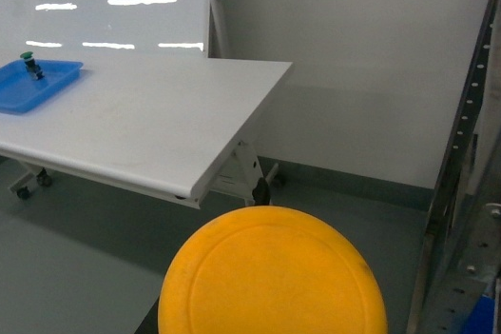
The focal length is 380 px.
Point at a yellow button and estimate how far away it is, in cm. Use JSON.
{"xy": [273, 309], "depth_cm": 6.5}
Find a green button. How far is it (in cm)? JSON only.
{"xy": [27, 61], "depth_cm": 108.1}
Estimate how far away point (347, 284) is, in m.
0.067
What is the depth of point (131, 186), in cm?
71.2
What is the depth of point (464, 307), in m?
0.522
